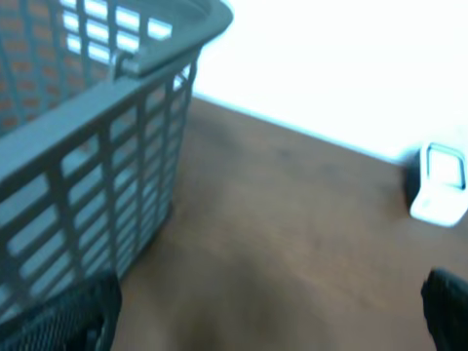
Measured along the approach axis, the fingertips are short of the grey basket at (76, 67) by 0.28 metres.
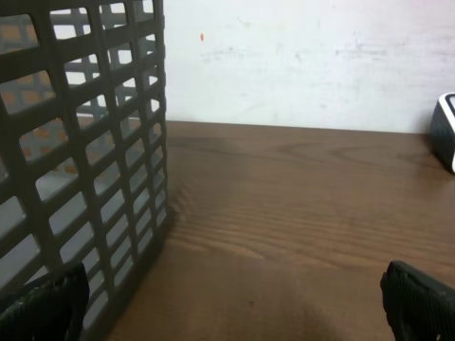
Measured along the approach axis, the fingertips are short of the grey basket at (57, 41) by 0.08 metres.
